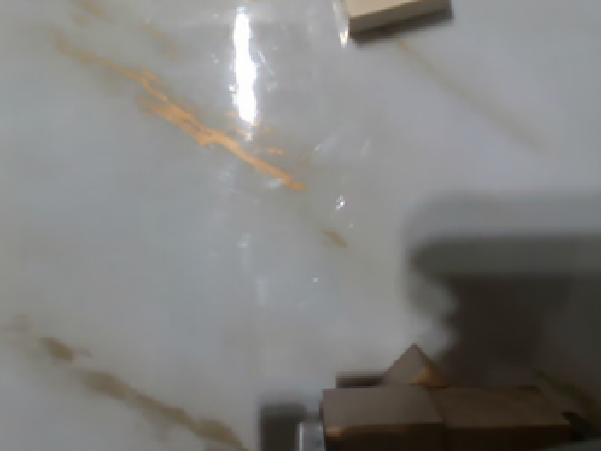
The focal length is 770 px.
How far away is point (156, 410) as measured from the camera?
24.9 cm

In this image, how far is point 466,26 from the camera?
23.6 centimetres

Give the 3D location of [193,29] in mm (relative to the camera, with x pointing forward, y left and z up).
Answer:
(239, 33, 60)

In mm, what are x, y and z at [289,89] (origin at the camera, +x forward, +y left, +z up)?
(240, 3, 42)

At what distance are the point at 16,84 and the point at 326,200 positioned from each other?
0.103 meters

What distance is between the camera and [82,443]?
0.251m

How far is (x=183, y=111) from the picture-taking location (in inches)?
9.51

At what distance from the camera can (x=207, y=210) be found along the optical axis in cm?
24.3

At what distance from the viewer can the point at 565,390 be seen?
0.243 metres

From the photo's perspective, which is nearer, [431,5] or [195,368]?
[431,5]

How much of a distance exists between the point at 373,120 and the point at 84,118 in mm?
90

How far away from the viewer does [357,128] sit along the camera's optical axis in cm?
24.0

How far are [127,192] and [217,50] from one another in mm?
52

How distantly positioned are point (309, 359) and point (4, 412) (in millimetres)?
101

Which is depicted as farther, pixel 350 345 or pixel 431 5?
pixel 350 345

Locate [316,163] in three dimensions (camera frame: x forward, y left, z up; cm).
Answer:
(24.1, -0.5, 1.9)

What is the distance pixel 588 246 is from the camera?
9.43 inches

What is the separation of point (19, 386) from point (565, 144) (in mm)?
189

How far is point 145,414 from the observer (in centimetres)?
24.9

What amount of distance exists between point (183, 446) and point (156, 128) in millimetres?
103
